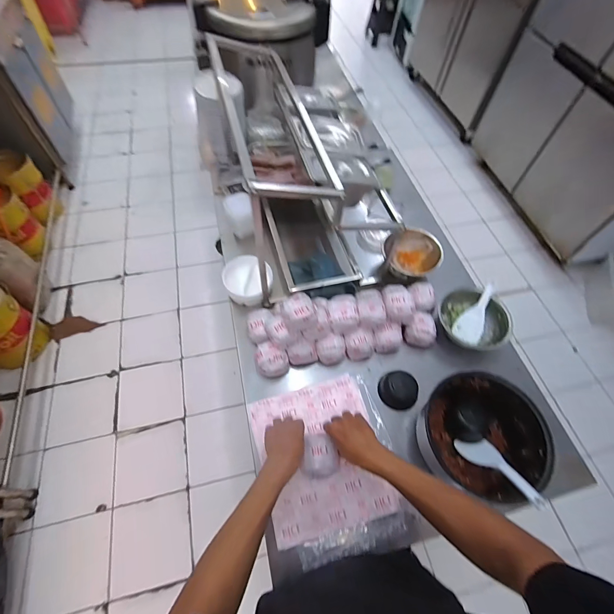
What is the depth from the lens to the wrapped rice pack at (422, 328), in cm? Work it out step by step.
Opposite edges: (420, 311), (420, 348)
True size across the view: about 9.4 cm
Size in the image = 348 - 311 = 37 px
Focal length: about 330 px
Depth = focal length * true size / size in the image = 330 * 9.4 / 37 = 83.8 cm
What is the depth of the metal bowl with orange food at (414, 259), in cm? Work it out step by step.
Opposite edges: (384, 255), (443, 255)
True size across the view: about 17.0 cm
Size in the image = 443 - 384 = 59 px
Depth = focal length * true size / size in the image = 330 * 17.0 / 59 = 95.1 cm
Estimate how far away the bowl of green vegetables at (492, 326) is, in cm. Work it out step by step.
Opposite edges: (438, 319), (511, 319)
True size across the view: about 19.1 cm
Size in the image = 511 - 438 = 73 px
Depth = focal length * true size / size in the image = 330 * 19.1 / 73 = 86.3 cm
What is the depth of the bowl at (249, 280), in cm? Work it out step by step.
Opposite edges: (221, 278), (273, 278)
True size across the view: about 13.9 cm
Size in the image = 273 - 221 = 52 px
Depth = focal length * true size / size in the image = 330 * 13.9 / 52 = 88.2 cm
